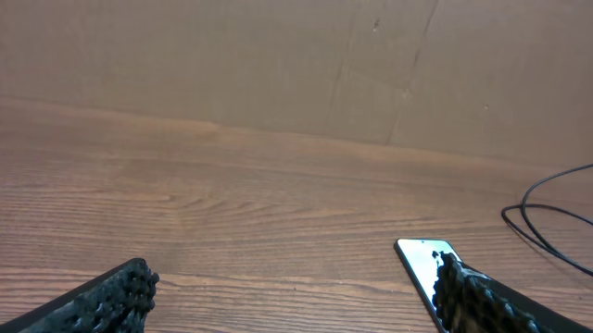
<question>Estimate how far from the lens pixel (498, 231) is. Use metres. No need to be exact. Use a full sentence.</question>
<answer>The camera is separated from pixel (498, 231) by 0.45 metres.</answer>
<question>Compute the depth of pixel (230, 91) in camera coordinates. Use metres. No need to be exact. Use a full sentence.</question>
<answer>Pixel (230, 91) sits 0.58 metres from the camera.</answer>
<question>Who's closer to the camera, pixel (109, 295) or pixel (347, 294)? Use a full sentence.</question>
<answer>Pixel (109, 295) and pixel (347, 294) differ in depth, and the closer of them is pixel (109, 295).</answer>
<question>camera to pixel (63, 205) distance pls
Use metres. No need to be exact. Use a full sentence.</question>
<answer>The camera is separated from pixel (63, 205) by 0.34 metres.</answer>
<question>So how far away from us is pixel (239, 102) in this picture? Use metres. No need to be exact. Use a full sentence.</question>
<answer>The camera depth at pixel (239, 102) is 0.59 metres.</answer>
